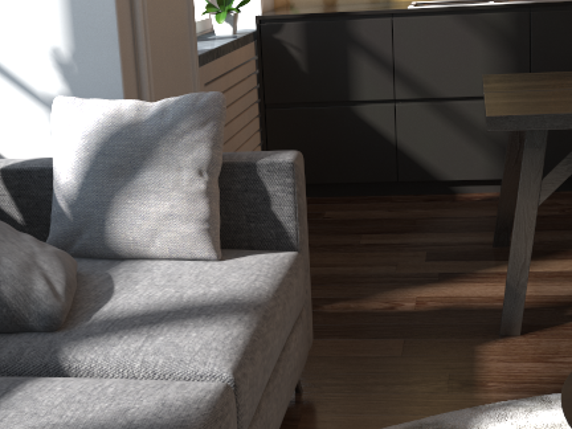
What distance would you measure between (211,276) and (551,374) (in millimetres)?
1054

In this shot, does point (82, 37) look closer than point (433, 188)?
Yes

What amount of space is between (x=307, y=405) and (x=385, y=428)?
0.28 metres

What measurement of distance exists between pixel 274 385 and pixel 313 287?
157cm

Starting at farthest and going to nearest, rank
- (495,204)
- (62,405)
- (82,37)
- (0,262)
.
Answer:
(495,204), (82,37), (0,262), (62,405)

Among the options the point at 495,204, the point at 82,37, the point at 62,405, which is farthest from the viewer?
the point at 495,204

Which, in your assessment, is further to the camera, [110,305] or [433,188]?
[433,188]

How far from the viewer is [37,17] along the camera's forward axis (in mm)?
3502

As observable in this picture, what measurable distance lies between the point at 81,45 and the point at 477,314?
4.96 ft

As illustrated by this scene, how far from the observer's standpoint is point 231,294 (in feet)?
8.79

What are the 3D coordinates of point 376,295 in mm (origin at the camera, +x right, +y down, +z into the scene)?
(315, 283, 4060)

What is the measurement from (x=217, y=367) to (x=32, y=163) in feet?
3.94

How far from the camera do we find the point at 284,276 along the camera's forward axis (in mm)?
2906

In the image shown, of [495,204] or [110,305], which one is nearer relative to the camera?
[110,305]

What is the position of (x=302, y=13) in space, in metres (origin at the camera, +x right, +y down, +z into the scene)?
(0.08, -0.94, 5.51)

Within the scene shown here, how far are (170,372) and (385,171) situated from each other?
11.4 feet

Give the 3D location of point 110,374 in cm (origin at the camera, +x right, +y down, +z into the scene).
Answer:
(-34, 31, 228)

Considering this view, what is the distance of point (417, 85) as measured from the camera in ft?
18.1

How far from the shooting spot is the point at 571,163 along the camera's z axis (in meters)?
3.51

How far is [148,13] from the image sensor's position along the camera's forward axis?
3.80 meters

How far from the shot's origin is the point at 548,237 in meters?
4.71

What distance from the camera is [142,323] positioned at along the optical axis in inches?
97.4

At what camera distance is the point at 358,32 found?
18.0ft
